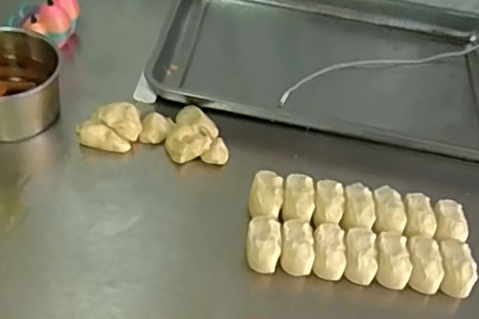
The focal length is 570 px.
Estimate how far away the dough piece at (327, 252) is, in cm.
73.5
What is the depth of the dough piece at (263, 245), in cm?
72.1
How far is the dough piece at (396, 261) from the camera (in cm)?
73.7
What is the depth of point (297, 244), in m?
0.709
